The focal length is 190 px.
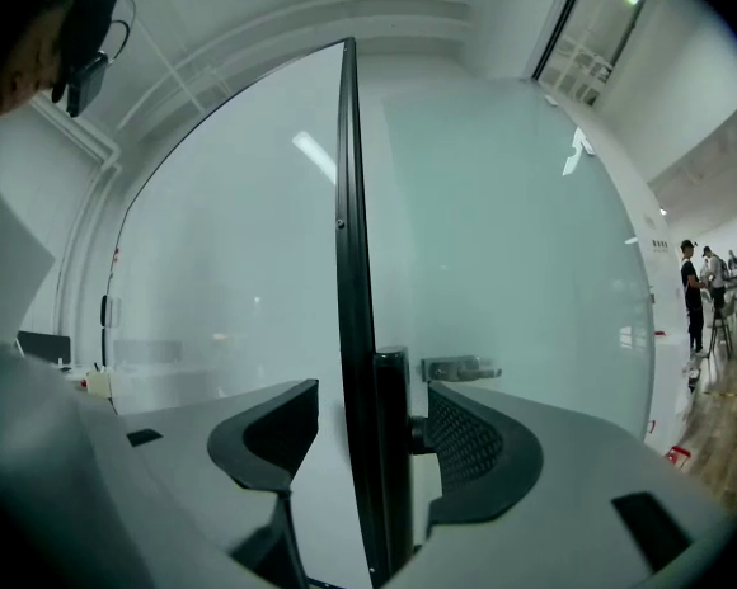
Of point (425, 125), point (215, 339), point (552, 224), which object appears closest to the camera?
point (215, 339)

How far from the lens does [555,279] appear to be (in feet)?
1.388

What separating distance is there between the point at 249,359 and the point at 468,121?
1082 mm

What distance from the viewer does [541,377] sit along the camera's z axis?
0.411 metres

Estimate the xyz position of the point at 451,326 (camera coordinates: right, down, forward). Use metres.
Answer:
(0.244, 0.097, 0.532)

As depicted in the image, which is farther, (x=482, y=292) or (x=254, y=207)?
(x=482, y=292)

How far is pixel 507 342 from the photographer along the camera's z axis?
460 millimetres

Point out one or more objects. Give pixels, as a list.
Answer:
- dark post [392,469]

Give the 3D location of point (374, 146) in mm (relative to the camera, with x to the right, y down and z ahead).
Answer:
(20, -667, 727)

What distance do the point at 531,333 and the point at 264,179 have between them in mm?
802

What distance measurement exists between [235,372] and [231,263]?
0.215m

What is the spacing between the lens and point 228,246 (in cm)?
35.3

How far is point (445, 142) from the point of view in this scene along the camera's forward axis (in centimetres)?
58.7

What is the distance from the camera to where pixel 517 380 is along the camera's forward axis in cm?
43.5

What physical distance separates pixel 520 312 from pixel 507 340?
3.49 inches

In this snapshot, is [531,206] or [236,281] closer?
[236,281]

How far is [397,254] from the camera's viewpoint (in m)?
0.632

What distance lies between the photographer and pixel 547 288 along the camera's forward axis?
0.432 m
